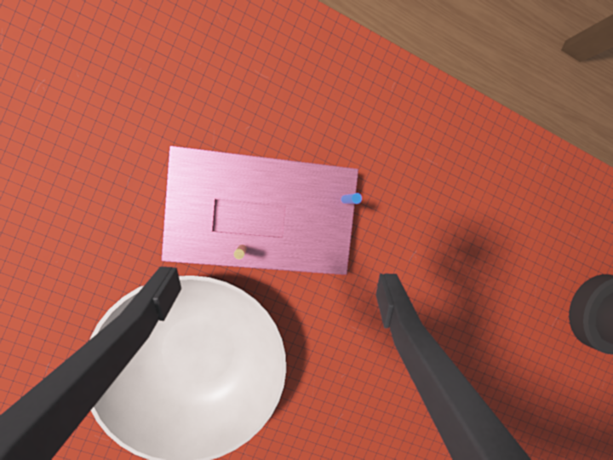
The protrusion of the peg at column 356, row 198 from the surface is 1.5 inches.
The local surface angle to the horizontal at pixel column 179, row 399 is 32°.
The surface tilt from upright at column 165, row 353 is 90°.
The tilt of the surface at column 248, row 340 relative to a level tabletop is 31°.
